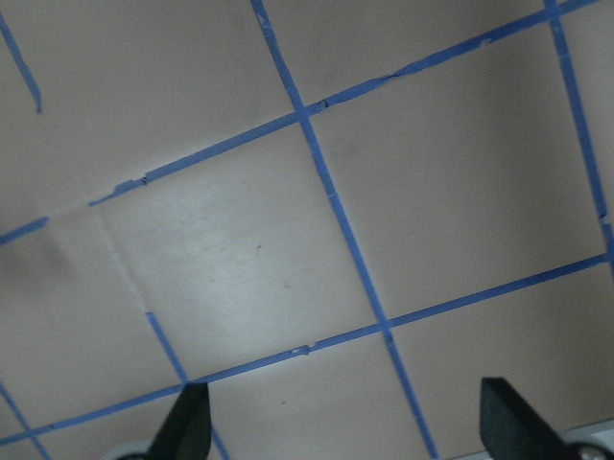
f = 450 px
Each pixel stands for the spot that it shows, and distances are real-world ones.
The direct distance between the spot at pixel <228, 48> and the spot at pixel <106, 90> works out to 13.3 cm.
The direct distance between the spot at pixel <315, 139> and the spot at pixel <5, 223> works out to 36.1 cm.
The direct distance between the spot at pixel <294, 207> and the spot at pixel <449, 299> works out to 19.1 cm.
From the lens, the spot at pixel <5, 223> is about 49.8 cm away.
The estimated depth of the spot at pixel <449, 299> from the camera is 47.3 cm.
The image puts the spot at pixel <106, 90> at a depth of 44.5 cm.
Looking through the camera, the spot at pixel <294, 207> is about 46.0 cm away.
